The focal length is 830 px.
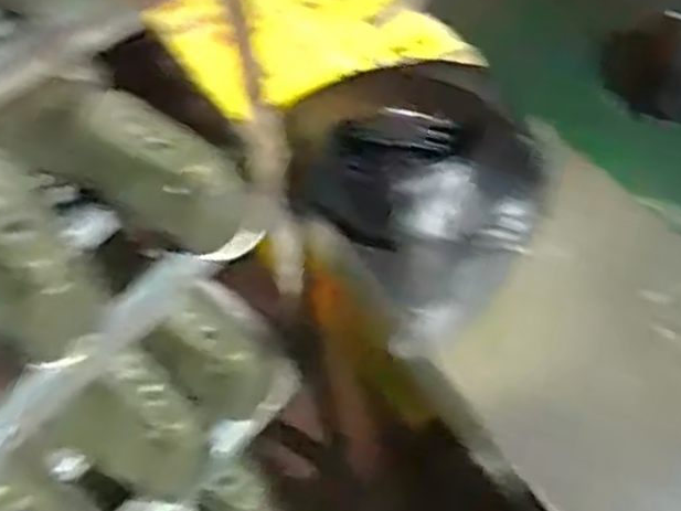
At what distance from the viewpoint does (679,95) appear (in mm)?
715

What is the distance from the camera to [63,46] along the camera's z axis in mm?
467

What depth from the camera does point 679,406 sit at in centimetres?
55.2

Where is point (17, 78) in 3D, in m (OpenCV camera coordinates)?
(-0.159, -0.092, 0.447)

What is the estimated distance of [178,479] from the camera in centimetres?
72.4

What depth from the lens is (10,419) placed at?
564mm

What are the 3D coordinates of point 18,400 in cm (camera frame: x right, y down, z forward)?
(-18.7, 8.1, 56.7)

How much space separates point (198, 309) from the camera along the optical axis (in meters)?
0.77

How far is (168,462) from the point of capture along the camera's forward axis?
717mm

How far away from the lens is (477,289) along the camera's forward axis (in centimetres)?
66.1

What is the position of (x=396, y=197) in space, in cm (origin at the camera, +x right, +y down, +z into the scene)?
(4.1, -4.2, 58.6)

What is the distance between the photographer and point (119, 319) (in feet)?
1.99
